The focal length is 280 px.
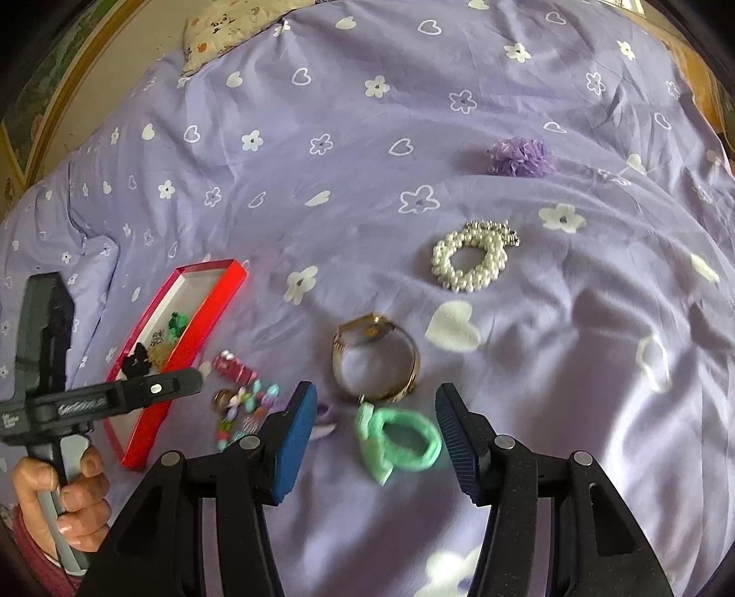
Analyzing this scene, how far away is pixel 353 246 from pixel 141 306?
479 millimetres

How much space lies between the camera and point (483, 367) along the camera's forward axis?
15.2 centimetres

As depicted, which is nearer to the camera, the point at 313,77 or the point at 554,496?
the point at 554,496

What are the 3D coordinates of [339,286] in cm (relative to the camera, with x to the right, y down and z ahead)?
(-2.8, -2.4, 23.5)

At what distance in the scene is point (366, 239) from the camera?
0.260 metres

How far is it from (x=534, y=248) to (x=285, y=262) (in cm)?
24.5

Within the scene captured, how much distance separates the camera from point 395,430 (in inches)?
5.75

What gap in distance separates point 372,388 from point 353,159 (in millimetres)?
345

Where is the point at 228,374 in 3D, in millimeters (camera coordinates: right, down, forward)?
(-129, 53, 225)

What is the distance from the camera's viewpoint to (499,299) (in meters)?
0.175

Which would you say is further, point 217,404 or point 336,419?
point 217,404

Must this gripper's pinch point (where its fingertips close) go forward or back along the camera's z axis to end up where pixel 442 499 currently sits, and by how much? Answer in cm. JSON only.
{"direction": "back", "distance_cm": 2.0}

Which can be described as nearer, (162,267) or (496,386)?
(496,386)

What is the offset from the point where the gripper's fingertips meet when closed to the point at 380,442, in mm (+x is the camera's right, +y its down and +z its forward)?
(2, 27, 2)

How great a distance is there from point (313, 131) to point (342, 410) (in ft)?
1.484

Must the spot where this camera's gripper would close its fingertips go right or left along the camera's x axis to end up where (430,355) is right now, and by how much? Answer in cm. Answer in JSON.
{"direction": "right", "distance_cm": 3.4}

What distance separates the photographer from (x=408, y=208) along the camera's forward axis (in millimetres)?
267

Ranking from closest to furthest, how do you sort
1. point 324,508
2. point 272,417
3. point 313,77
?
point 272,417, point 324,508, point 313,77

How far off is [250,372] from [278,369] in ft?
0.085

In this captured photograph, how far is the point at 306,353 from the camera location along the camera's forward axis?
8.25 inches

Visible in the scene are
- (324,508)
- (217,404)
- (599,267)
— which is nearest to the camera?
(324,508)

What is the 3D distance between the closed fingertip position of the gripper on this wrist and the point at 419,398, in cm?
3.9

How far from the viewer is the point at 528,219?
0.208 metres

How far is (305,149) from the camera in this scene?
0.415m

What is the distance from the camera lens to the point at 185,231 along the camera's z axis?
0.463 m

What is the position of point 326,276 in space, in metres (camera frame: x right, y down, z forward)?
(-0.042, -0.035, 0.248)

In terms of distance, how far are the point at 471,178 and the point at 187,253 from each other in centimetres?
50.3
